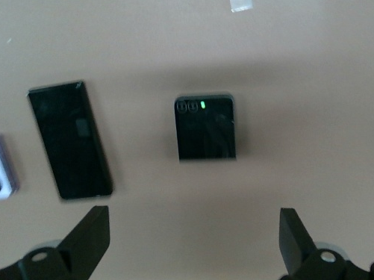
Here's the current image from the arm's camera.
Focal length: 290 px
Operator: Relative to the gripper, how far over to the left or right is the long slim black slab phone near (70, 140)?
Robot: About 17.3 centimeters to the left, I think.
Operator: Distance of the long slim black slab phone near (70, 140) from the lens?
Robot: Looks like 36.8 centimeters.
